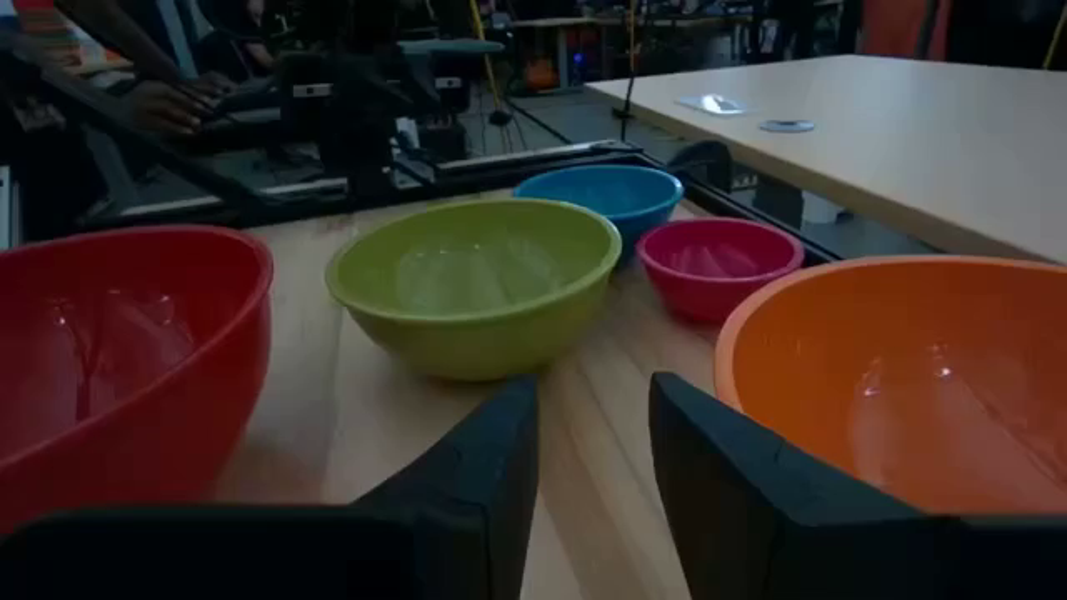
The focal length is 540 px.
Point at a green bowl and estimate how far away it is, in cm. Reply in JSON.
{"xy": [469, 285], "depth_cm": 43.2}
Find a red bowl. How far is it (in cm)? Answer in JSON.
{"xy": [712, 259], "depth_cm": 43.4}
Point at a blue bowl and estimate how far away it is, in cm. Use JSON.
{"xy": [631, 192], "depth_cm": 53.5}
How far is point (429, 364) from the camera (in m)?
0.32
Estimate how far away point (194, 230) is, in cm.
31.2
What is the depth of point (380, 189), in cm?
69.7
